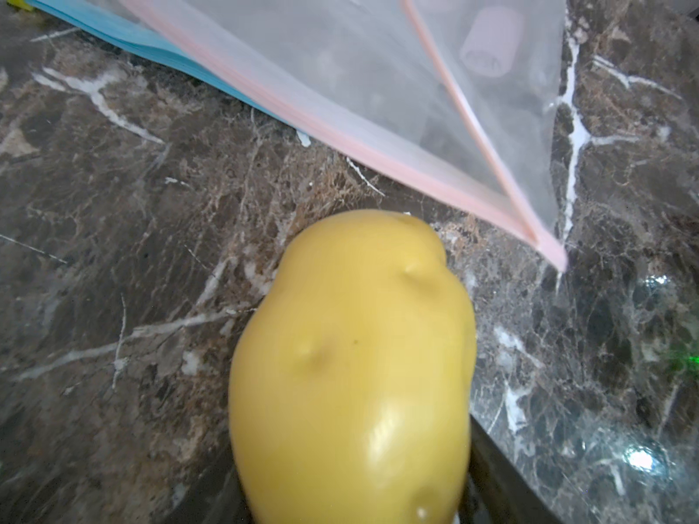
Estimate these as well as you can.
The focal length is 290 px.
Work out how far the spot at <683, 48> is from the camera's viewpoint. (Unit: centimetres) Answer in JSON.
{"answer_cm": 21.5}
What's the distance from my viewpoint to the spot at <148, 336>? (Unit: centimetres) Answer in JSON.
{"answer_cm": 12.4}
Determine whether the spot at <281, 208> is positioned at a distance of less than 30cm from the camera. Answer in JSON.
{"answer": true}
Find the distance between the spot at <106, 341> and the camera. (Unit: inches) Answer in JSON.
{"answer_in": 4.8}
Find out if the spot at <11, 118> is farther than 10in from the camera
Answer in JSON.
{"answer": false}
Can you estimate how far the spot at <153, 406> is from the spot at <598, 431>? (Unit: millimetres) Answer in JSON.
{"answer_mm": 195}
